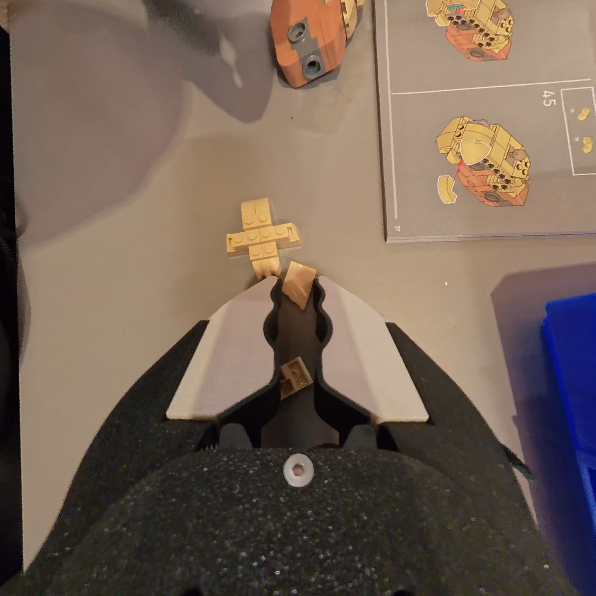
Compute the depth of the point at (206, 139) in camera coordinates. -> About 167 mm.
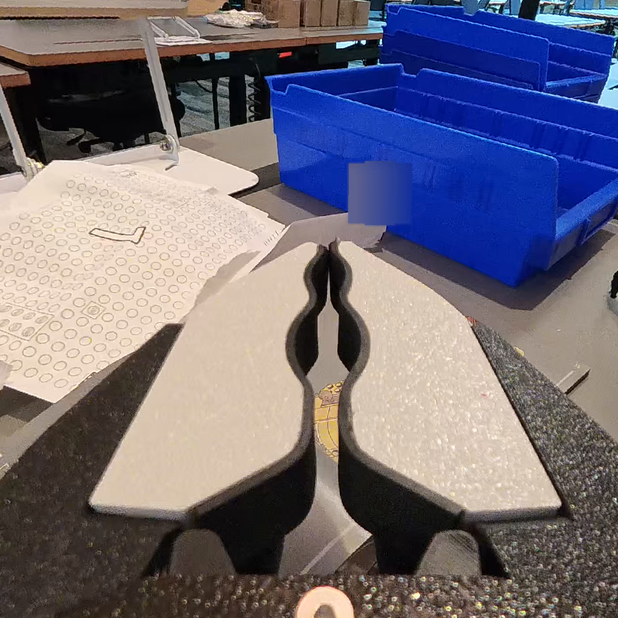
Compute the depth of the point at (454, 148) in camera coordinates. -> About 334 mm.
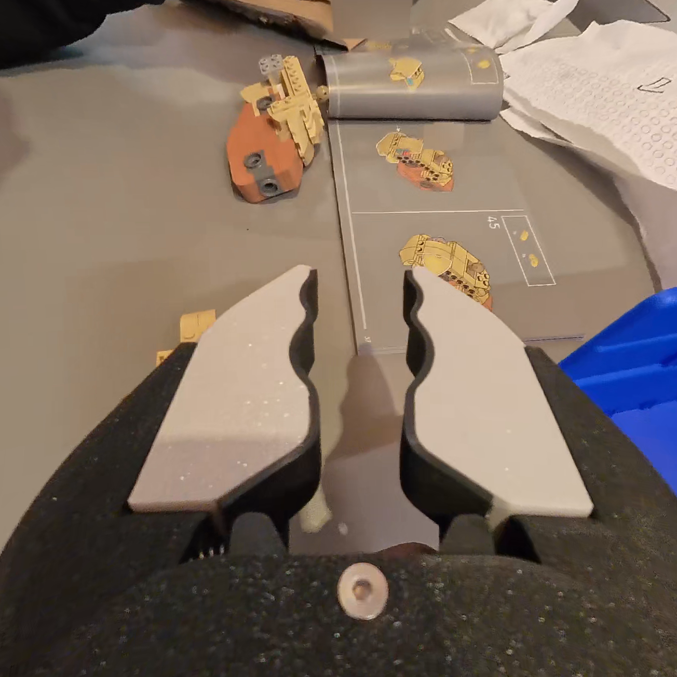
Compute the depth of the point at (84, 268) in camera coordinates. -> About 230 mm.
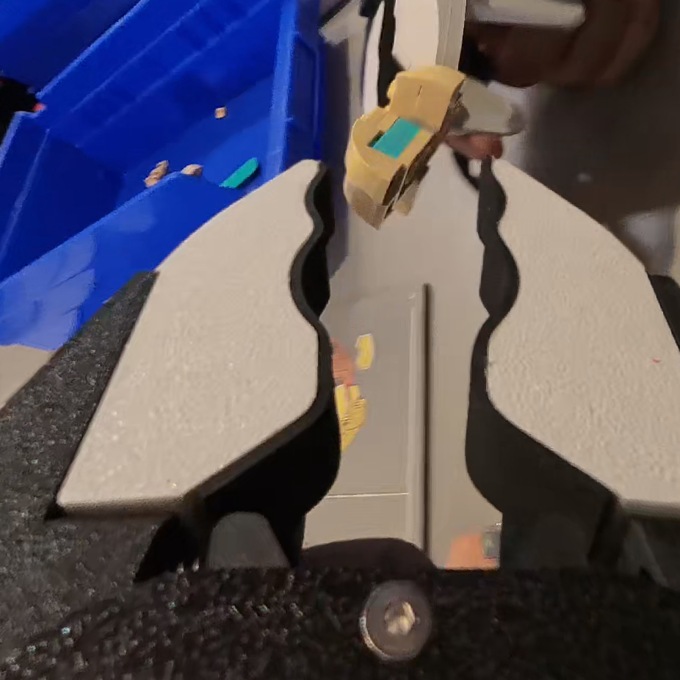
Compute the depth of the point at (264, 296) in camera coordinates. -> About 90 mm.
